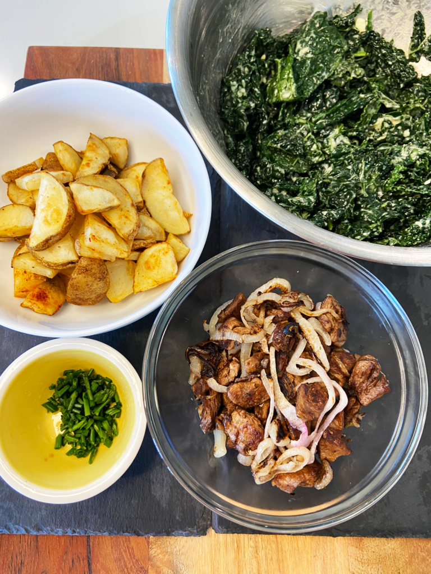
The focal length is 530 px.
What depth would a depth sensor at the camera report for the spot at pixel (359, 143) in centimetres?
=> ~40.8 centimetres.
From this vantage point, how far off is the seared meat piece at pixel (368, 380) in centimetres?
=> ~39.1 centimetres.
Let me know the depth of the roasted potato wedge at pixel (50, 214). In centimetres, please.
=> ~37.0 centimetres.
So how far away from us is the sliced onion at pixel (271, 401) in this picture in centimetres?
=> ~38.7 centimetres.
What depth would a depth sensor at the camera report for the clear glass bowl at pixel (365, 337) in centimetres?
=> ~43.3 centimetres.
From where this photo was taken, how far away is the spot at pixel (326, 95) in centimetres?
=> ~41.0 centimetres.
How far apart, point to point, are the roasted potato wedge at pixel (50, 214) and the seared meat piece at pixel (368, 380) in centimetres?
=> ~25.8 centimetres.
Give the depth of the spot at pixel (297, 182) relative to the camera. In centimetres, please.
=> ~40.8 centimetres.
